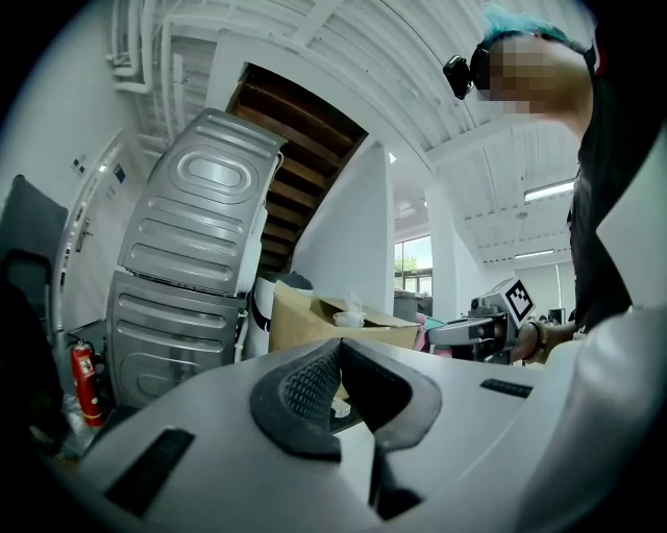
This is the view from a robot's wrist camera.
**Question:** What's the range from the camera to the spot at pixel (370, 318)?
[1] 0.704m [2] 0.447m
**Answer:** [1] 0.704m

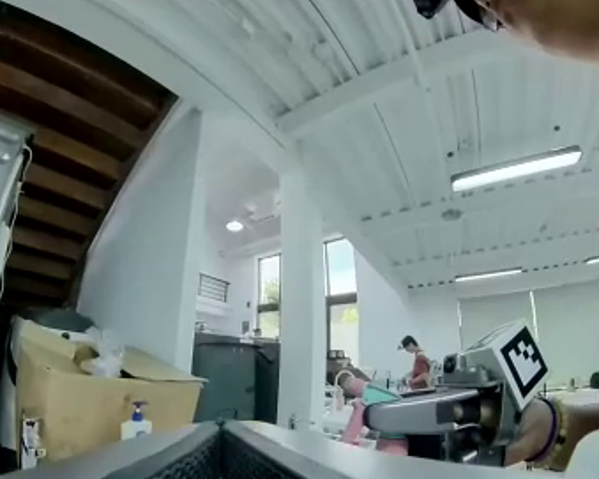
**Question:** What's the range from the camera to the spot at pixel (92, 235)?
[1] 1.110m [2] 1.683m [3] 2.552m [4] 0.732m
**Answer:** [2] 1.683m

